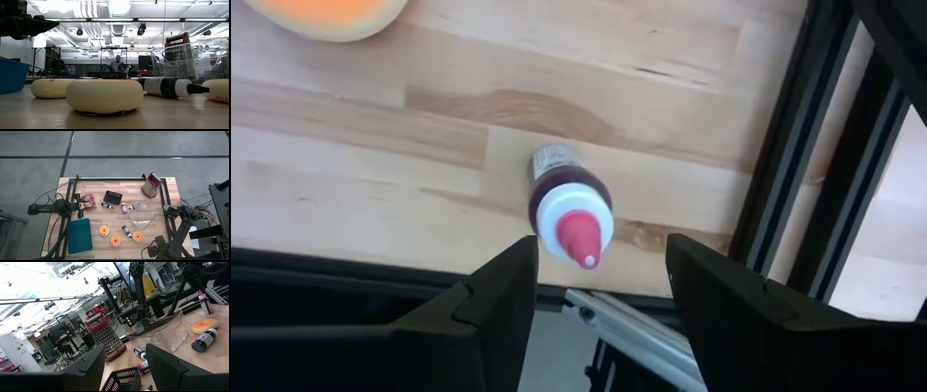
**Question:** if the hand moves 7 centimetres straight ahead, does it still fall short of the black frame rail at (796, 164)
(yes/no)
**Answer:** Yes.

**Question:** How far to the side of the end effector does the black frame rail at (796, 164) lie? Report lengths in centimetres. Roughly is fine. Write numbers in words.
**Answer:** Right by thirteen centimetres.

